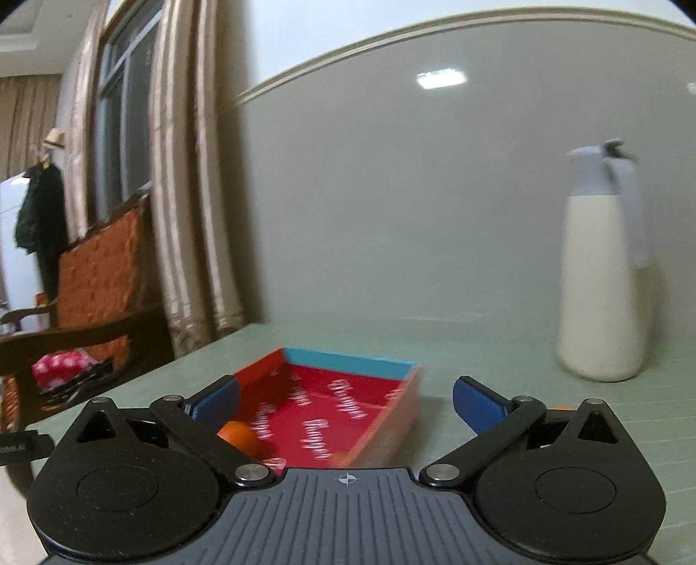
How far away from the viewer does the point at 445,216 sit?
48.3 centimetres.
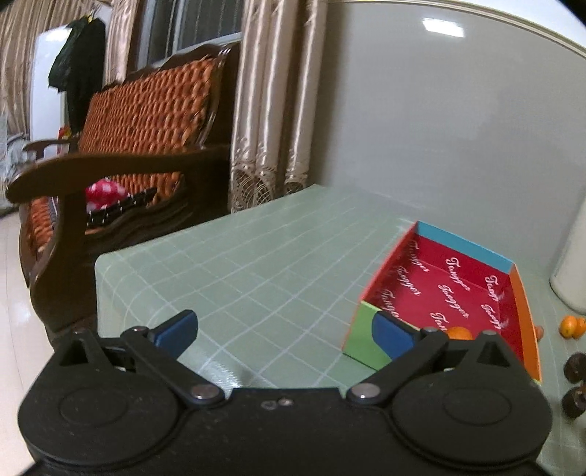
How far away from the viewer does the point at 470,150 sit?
45.8 centimetres.
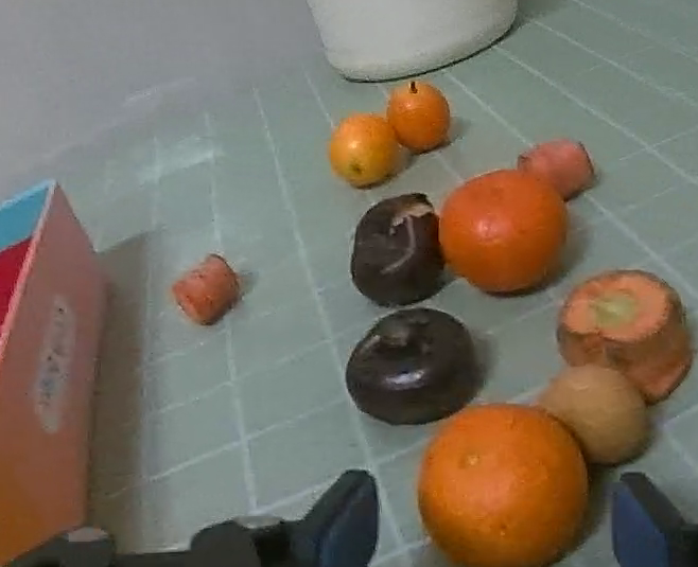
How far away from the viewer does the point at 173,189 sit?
45.6 centimetres.
